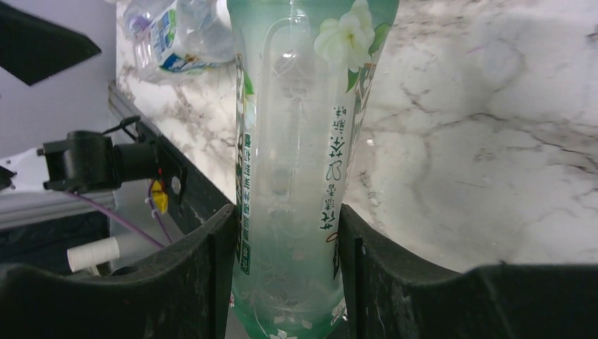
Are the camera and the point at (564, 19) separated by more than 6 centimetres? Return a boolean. true
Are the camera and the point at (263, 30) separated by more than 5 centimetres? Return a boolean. true
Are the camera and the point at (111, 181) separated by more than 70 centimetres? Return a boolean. false
